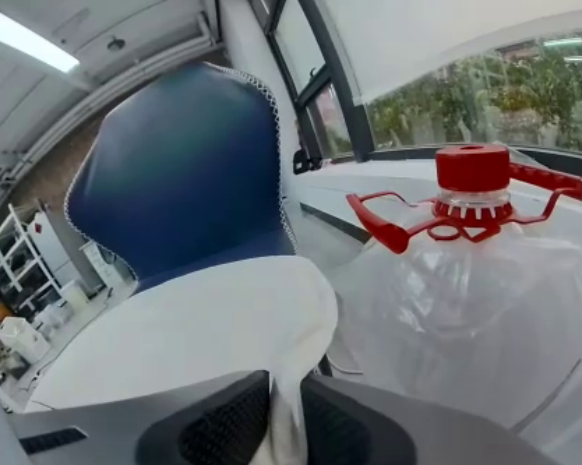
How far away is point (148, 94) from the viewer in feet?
1.13

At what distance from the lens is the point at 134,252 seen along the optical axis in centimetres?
38.6

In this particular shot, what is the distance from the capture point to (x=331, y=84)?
1.54 meters

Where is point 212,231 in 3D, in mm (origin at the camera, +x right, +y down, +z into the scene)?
(-146, -5, 382)

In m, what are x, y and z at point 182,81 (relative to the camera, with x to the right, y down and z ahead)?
(-0.197, -0.291, 0.337)

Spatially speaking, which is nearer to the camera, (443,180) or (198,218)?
(443,180)

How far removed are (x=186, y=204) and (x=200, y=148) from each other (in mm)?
102

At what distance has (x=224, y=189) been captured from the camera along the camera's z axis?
1.165 feet

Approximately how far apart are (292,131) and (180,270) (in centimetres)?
215.5

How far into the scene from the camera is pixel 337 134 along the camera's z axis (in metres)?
1.91

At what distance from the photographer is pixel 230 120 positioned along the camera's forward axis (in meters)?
0.32

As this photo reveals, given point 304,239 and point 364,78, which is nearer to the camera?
point 364,78

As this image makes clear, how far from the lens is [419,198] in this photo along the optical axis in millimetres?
657

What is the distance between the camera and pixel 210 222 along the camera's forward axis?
0.38 m

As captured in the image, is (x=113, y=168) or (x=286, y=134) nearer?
(x=113, y=168)

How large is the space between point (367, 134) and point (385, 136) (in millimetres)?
123

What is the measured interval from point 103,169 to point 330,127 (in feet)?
6.50

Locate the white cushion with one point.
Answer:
(197, 326)
